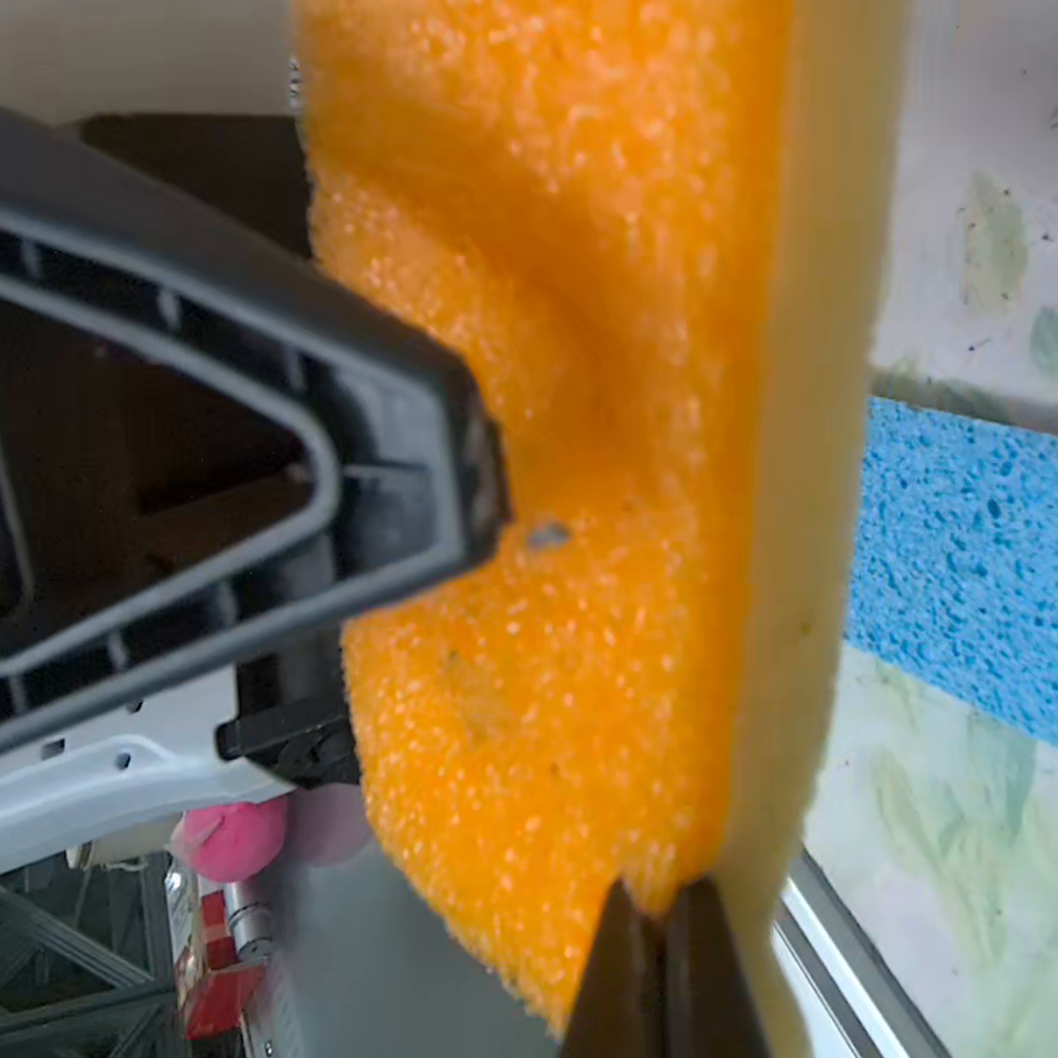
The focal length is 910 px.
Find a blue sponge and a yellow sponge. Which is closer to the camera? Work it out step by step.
Blue sponge: pixel (1017, 527), depth ~ 26.0 cm
Yellow sponge: pixel (599, 51), depth ~ 7.8 cm
Depths: 7.8 < 26.0
Closer: yellow sponge
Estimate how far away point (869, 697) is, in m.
0.31
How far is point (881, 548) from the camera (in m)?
0.29
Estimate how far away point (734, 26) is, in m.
0.07
